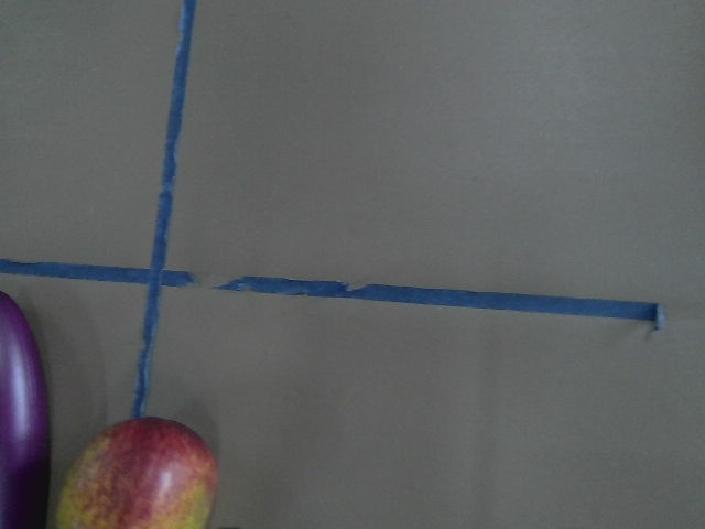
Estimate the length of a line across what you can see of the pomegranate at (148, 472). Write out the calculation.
Real span ≈ 7.9 cm
Opposite edges: (69, 472), (217, 472)
Span in the image = 217 − 69 = 148 px
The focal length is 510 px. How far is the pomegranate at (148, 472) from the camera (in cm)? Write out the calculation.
Depth = focal length × real span / span in the image = 510 × 7.9 / 148 = 27.2 cm
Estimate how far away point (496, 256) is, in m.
0.307
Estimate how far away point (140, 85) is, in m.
0.361
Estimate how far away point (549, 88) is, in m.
0.318
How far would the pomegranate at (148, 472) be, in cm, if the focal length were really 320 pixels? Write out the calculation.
Depth = focal length × real span / span in the image = 320 × 7.9 / 148 = 17.1 cm
